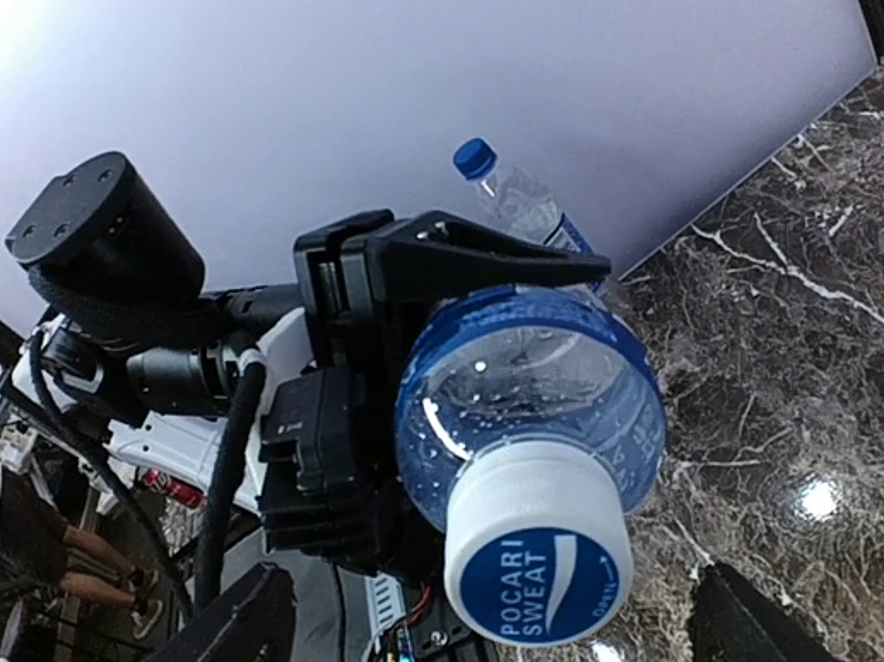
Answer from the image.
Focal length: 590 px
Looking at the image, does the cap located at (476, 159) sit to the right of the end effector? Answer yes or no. no
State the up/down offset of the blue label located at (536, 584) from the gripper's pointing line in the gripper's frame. 0.5 in up
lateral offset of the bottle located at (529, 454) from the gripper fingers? 0.2 in to the right
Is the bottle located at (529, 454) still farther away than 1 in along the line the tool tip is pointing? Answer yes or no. no
